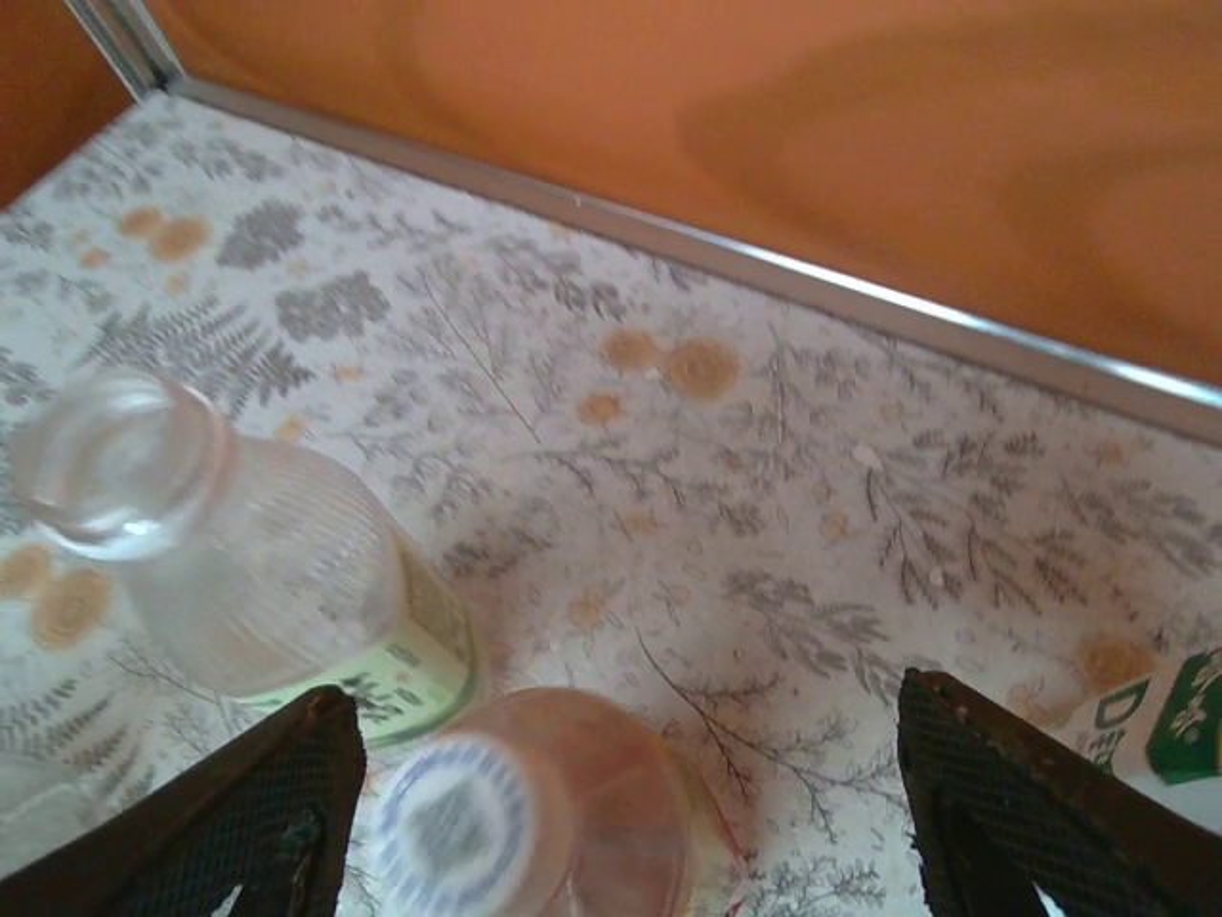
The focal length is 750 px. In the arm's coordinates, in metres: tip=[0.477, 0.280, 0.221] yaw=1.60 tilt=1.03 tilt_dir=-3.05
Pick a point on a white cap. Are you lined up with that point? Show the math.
White cap: at (453, 826)
Going straight down, the gripper lands at: (687, 854)
Offset right in the image ≈ -0.030 m
Offset up in the image ≈ -0.009 m (measured in the arm's xy plane; from this camera angle, the point appears above the landing spot)
Image right, in the arm's axes = (cos(yaw), sin(yaw)) = (cos(1.60), sin(1.60)) = (-0.029, 1.000)
Image up, in the arm's axes = (-sin(yaw), cos(yaw)) = (-1.000, -0.029)
Move = offset right × image right + offset up × image up = -0.030 × (-0.029, 1.000) + (-0.009) × (-1.000, -0.029) = (0.010, -0.030) m
Target = tip + move = (0.477, 0.280) + (0.010, -0.030) = (0.487, 0.250) m
Distance to move = √(0.010² + (-0.030)²) = 0.032 m
Lined up (within 0.02 m)? 0.032 ≥ 0.02, so no
